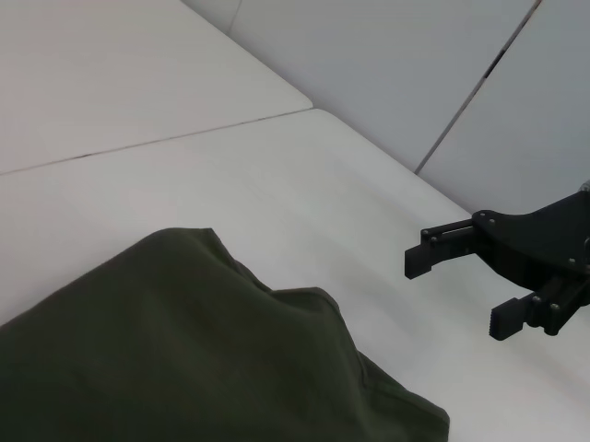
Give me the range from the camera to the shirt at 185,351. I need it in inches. 13.9 in
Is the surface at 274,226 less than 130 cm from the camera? yes
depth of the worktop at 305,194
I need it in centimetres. 60.3 cm
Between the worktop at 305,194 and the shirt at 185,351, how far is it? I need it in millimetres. 285 mm
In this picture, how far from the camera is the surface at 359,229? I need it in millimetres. 599 mm
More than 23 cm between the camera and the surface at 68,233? yes
